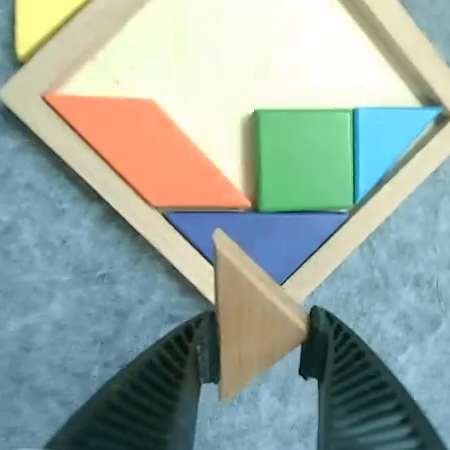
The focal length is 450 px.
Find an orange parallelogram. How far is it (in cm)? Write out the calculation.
Position in the image: (144, 151)
Edges: (121, 176), (174, 123)
Apparent span = sqrt((174 - 121)^2 + (176 - 123)^2) = 75 px
True span: about 2.7 cm
Depth = focal length * true span / apparent span = 450 * 2.7 / 75 = 16.2 cm
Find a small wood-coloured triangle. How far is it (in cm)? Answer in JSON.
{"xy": [251, 324], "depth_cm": 12.0}
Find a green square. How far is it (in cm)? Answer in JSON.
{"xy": [302, 157], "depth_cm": 16.8}
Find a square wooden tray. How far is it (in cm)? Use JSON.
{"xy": [412, 62], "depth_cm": 17.3}
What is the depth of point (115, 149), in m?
0.157
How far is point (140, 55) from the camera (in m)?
0.158
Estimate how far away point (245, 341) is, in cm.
12.1
